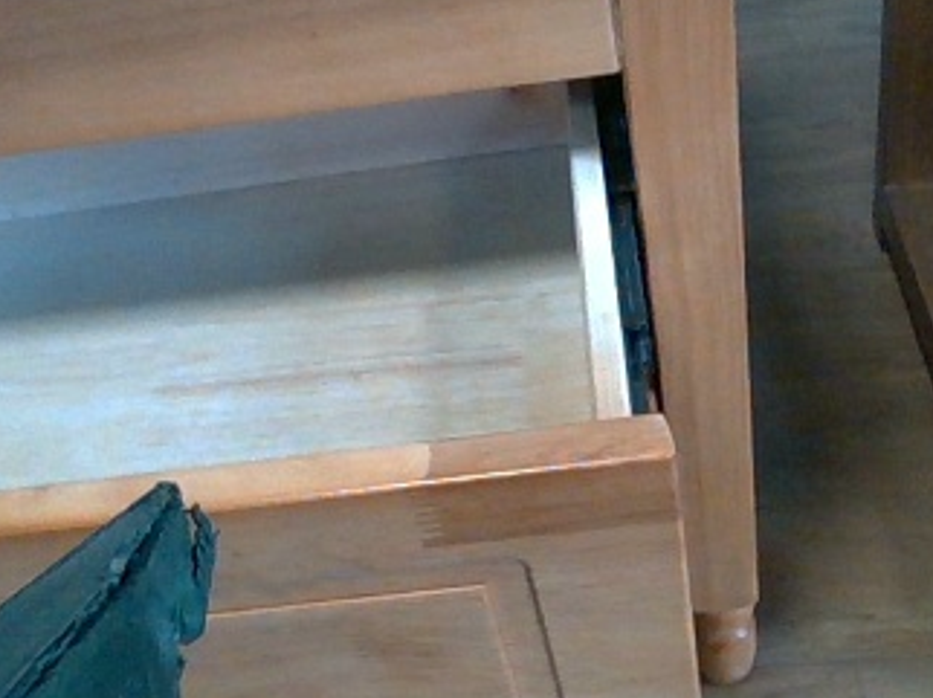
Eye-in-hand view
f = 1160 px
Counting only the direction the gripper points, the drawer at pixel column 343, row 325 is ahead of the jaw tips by 0.31 m.
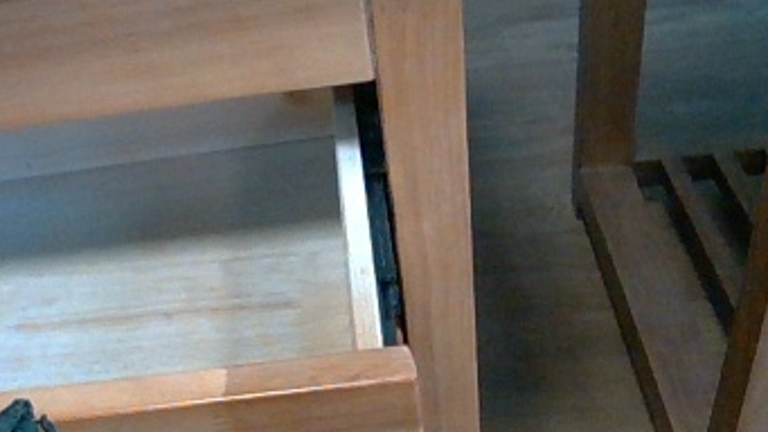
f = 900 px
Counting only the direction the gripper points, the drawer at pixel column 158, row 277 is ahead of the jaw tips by 0.31 m.
